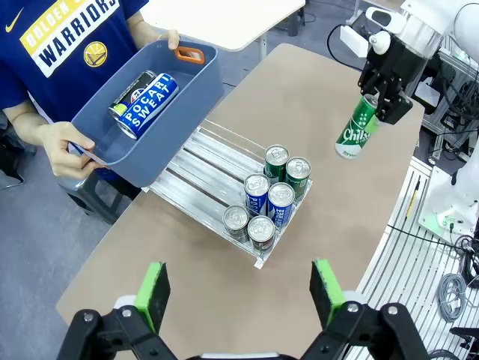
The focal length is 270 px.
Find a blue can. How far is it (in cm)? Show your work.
Location: (257, 183)
Edge pixels: (246, 195), (266, 195)
Size in the image = 266 - 246 = 20 px
Real size ~ 3.9 cm
Distance = focal length * real size / size in the image = 270 * 3.9 / 20 = 52.6 cm
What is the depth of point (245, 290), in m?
0.572
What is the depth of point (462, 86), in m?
1.312
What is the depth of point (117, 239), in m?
0.648
